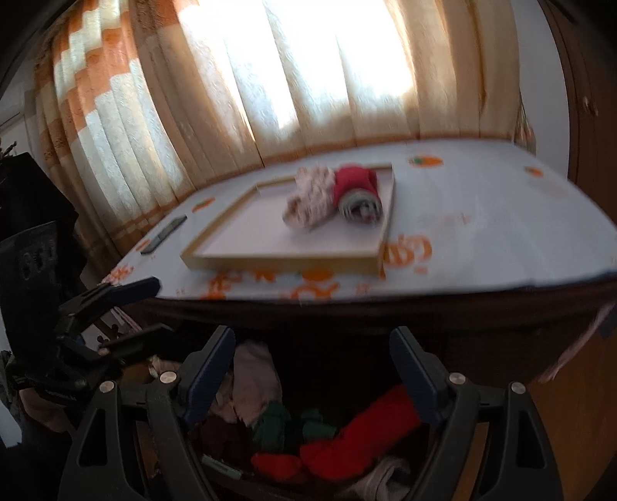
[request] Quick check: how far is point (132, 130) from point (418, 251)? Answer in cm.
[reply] 104.0 centimeters.
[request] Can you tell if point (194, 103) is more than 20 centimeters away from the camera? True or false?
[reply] True.
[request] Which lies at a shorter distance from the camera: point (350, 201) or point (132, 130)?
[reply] Point (350, 201).
